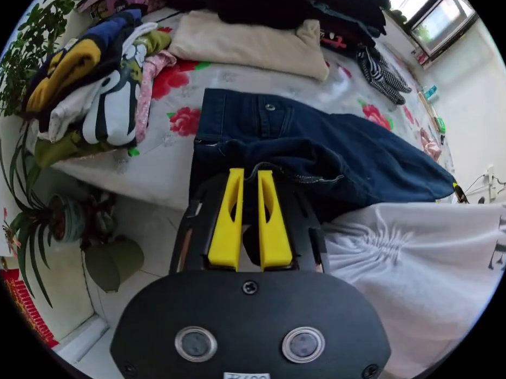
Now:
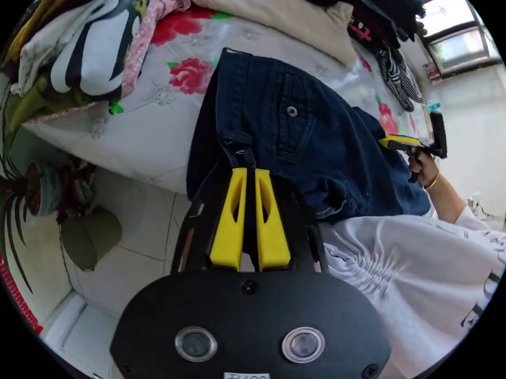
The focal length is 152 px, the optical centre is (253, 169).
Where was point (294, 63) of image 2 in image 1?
[268, 93]
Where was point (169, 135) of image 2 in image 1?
[174, 169]
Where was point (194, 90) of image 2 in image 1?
[189, 132]
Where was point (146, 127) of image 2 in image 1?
[157, 164]
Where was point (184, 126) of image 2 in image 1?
[184, 161]
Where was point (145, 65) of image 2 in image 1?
[151, 117]
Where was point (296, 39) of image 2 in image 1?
[270, 69]
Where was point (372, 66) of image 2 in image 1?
[352, 72]
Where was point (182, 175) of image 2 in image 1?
[186, 196]
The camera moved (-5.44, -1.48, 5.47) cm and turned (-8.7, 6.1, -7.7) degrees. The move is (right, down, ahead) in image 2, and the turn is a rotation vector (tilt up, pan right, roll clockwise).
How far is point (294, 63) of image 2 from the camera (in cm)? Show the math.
Same point in image 1: (268, 93)
Lens distortion: too large to triangulate
Estimated depth: about 26.5 cm
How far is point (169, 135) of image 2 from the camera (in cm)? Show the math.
Same point in image 1: (174, 169)
Lens distortion: too large to triangulate
Estimated depth: about 18.0 cm
